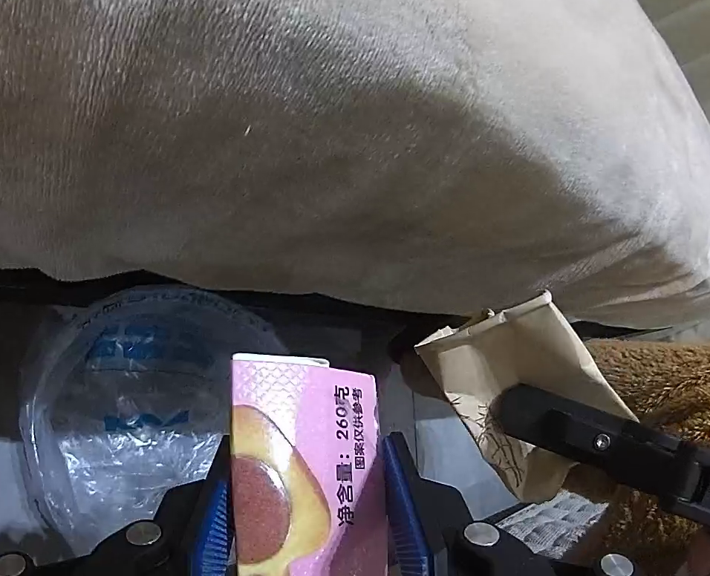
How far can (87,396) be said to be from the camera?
39.9 cm

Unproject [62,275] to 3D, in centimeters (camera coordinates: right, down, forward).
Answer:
(-13.2, -0.9, 17.9)

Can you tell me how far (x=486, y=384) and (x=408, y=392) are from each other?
0.535 meters

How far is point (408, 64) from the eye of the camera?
0.113 metres

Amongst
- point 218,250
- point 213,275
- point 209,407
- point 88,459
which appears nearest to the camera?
point 218,250

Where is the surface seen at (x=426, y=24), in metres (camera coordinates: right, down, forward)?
(0.021, -0.073, 0.112)

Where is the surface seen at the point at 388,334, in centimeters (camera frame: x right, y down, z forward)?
(4.8, 6.7, 66.3)

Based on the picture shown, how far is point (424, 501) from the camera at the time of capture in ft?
0.286

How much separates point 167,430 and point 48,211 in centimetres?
37.1

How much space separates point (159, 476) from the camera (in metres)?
0.412

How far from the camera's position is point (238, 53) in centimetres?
9.4

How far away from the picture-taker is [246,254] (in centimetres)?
19.1

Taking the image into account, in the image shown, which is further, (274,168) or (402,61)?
(274,168)

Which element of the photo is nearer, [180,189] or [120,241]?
[180,189]

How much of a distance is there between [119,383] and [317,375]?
400 mm

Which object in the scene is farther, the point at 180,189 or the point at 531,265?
the point at 531,265

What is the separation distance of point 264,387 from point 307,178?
72 mm

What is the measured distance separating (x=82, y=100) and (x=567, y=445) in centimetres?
16.4

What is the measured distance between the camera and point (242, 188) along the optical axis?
0.464 ft

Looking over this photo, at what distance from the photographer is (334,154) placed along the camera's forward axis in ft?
0.442

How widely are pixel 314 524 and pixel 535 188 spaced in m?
0.145

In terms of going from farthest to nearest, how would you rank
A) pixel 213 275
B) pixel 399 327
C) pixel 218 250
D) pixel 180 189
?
1. pixel 399 327
2. pixel 213 275
3. pixel 218 250
4. pixel 180 189

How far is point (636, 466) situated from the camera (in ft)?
0.350
